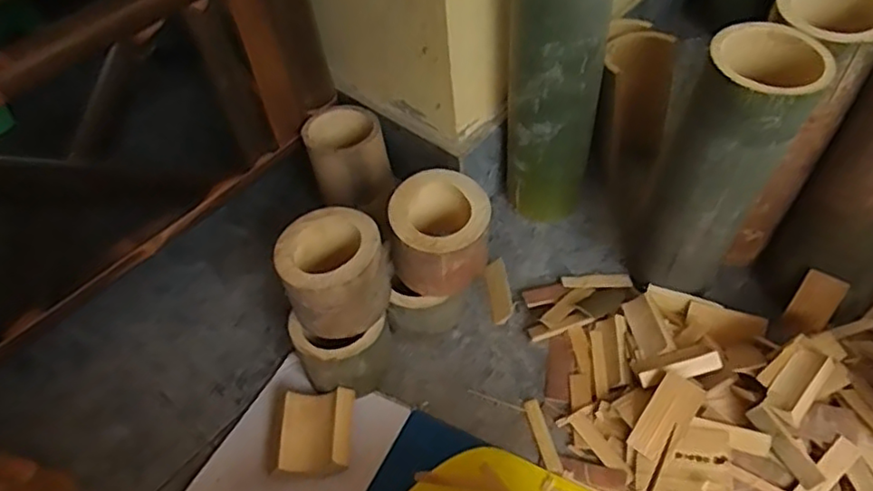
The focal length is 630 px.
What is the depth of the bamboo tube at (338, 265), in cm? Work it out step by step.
Edges: (332, 206), (332, 340)
Real span ≈ 12.0 cm
Span in pixels = 340 − 206 = 134 px
Depth = focal length × real span / span in pixels = 630 × 12.0 / 134 = 56.4 cm
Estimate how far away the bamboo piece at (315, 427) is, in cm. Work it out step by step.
Edges: (315, 394), (315, 476)
Real span ≈ 7.4 cm
Span in pixels = 476 − 394 = 82 px
Depth = focal length × real span / span in pixels = 630 × 7.4 / 82 = 56.9 cm
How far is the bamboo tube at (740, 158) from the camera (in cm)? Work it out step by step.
Edges: (793, 27), (638, 285)
Real span ≈ 26.6 cm
Span in pixels = √((793 − 638)² + (285 − 27)²) = 301 px
Depth = focal length × real span / span in pixels = 630 × 26.6 / 301 = 55.7 cm
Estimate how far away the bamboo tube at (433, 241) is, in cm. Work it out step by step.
Edges: (439, 168), (439, 297)
Real span ≈ 12.0 cm
Span in pixels = 297 − 168 = 129 px
Depth = focal length × real span / span in pixels = 630 × 12.0 / 129 = 58.6 cm
